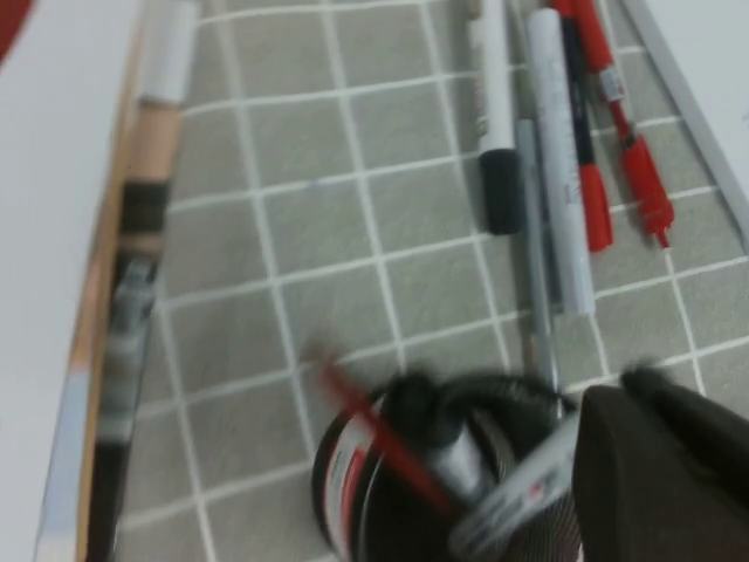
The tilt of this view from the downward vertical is 16°.
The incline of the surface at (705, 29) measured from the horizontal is 2°.
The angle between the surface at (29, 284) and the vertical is 87°.
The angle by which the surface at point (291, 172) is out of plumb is 90°.
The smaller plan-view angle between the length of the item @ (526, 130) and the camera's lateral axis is 85°.
